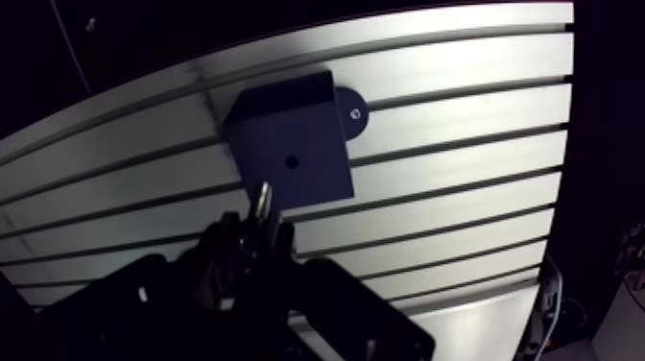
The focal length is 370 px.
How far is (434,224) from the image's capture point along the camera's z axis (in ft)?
1.205

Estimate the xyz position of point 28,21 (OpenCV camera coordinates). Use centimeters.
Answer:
(-116.1, -67.5, 101.0)

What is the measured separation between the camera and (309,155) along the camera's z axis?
24.2 cm

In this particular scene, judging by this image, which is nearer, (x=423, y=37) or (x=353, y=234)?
(x=423, y=37)

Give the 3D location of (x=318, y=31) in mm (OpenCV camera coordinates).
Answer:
(0, -120, 260)

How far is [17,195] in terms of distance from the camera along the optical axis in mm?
346

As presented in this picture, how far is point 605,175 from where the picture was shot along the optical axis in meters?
1.427

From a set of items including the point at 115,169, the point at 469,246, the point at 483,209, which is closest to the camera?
the point at 115,169

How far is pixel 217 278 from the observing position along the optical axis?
13.8cm

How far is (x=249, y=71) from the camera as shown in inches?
11.22

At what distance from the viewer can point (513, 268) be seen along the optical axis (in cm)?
41.2

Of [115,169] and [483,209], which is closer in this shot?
[115,169]

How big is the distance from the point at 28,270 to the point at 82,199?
220mm

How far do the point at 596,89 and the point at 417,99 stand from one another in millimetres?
1453

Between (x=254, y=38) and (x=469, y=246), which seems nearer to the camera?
(x=254, y=38)

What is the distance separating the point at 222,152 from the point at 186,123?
4.1 cm

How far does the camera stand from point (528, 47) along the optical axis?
0.261m

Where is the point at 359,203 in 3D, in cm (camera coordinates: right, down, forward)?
(3.9, 1.2, 35.7)

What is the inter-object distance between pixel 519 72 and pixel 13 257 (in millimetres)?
673

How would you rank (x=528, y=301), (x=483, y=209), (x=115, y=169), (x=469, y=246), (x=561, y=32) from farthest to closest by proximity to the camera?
1. (x=528, y=301)
2. (x=469, y=246)
3. (x=483, y=209)
4. (x=115, y=169)
5. (x=561, y=32)

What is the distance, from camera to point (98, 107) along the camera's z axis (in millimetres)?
286

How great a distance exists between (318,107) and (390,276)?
0.253 m

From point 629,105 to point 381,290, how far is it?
1.660 metres
